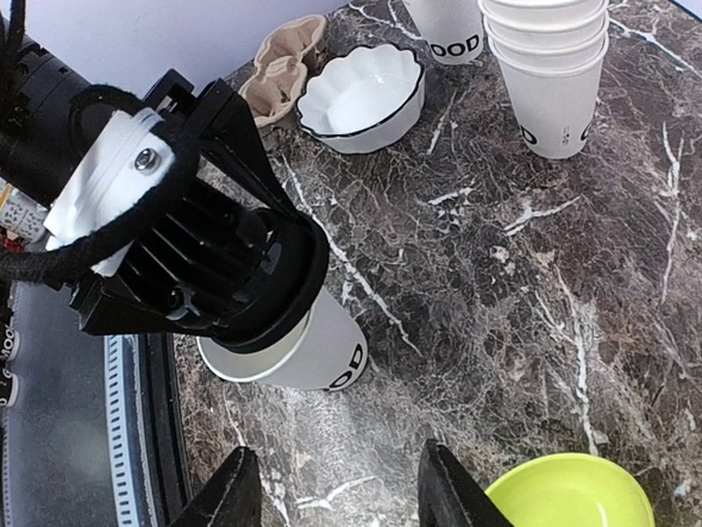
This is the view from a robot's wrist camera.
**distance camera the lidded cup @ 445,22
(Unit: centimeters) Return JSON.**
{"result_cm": 34.7}

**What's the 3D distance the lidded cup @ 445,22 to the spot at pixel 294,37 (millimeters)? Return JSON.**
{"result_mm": 254}

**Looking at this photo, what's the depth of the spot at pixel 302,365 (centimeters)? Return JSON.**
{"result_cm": 22.8}

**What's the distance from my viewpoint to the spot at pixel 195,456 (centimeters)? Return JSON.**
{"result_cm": 33.5}

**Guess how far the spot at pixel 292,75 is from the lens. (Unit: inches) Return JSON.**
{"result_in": 18.1}

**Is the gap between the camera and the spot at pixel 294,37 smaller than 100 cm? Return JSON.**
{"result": true}

